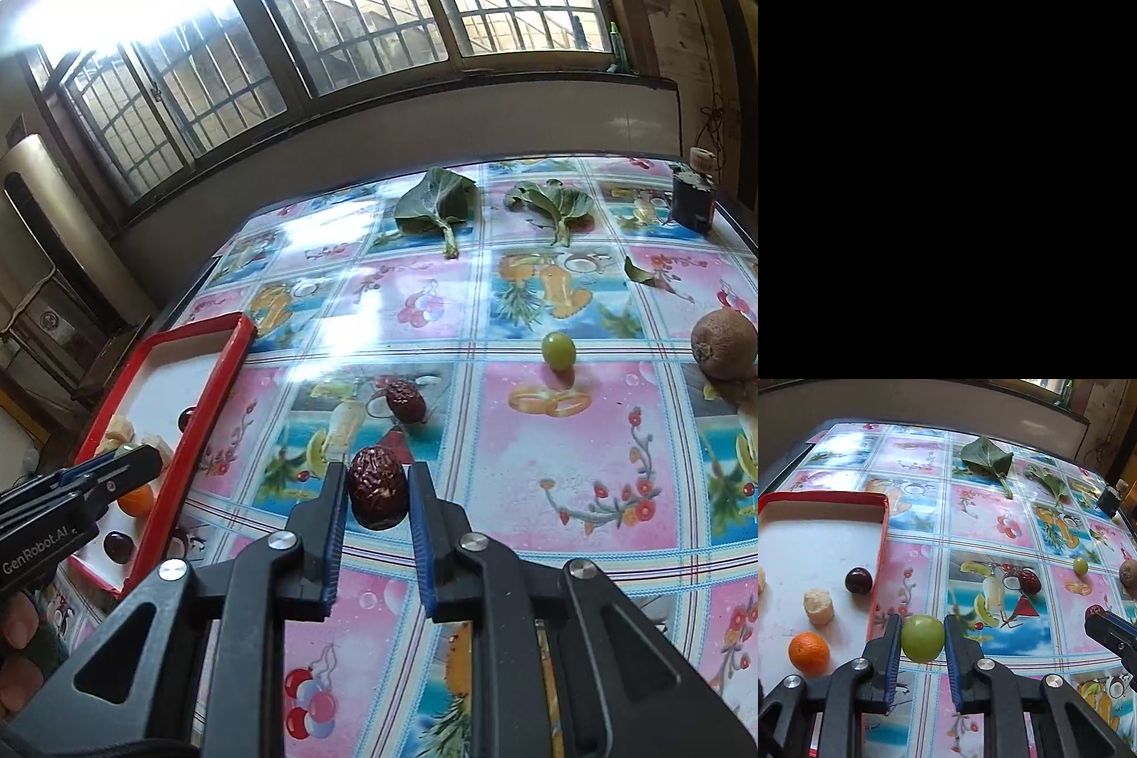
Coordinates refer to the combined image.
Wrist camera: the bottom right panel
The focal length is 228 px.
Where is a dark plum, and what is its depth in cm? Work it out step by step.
Location: (859, 581)
Edges: (844, 581), (872, 581)
Size in pixels = 872 − 844 = 28 px
Real size ≈ 2.8 cm
Depth = focal length × real size / size in pixels = 228 × 2.8 / 28 = 22.8 cm
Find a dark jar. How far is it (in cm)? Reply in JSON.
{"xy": [1109, 496], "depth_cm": 38.1}
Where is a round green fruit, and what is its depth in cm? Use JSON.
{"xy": [921, 638], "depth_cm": 10.8}
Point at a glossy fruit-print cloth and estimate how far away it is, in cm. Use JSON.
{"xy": [983, 519], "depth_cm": 32.1}
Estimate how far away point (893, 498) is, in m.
0.332
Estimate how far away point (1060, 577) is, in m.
0.269
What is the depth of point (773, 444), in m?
1.130
